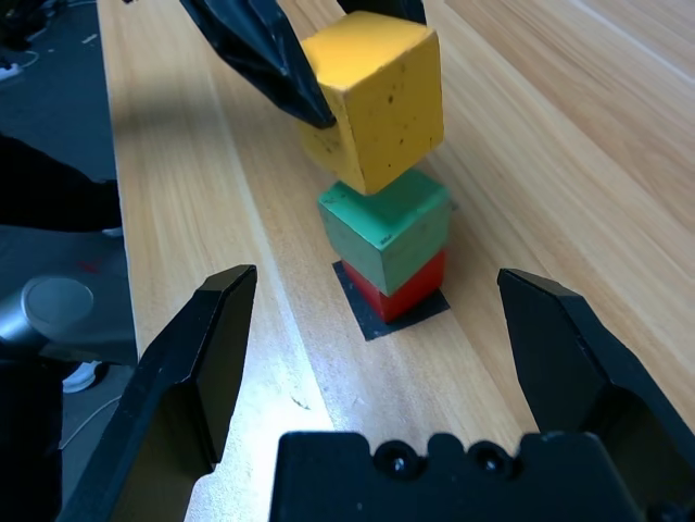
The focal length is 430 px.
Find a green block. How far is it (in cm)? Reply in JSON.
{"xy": [386, 226], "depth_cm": 16.9}
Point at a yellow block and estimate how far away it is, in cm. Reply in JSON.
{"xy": [377, 95], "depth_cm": 13.2}
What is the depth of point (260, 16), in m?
0.123
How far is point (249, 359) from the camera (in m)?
0.233
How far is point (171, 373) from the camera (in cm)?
8.0
